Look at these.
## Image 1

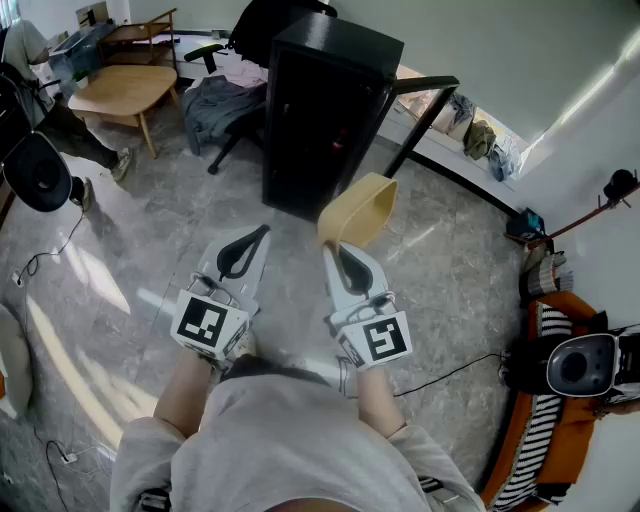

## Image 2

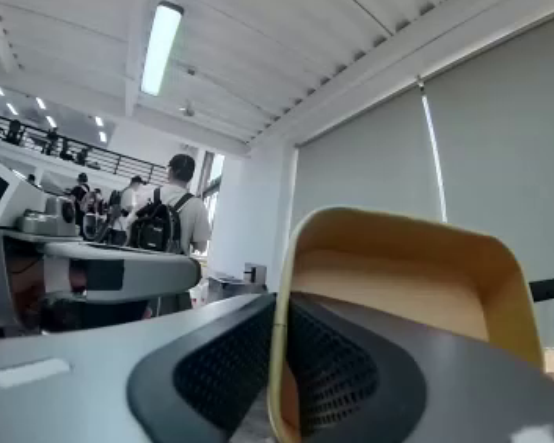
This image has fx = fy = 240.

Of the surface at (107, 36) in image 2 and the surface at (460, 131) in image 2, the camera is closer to the surface at (460, 131) in image 2.
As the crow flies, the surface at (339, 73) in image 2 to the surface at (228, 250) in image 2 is 2.9 metres.
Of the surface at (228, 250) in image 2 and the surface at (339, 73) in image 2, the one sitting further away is the surface at (228, 250) in image 2.
